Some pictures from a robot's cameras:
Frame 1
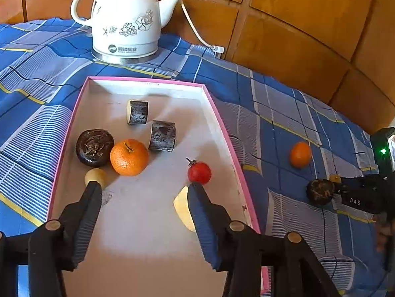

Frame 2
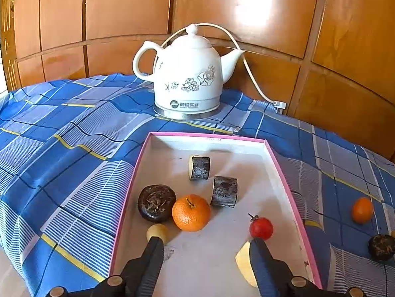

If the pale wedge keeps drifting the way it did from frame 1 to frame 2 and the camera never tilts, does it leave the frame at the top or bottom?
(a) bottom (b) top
a
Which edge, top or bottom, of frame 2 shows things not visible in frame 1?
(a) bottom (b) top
b
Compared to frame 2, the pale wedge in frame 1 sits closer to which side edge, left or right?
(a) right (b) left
b
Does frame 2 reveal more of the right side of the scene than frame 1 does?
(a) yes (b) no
b
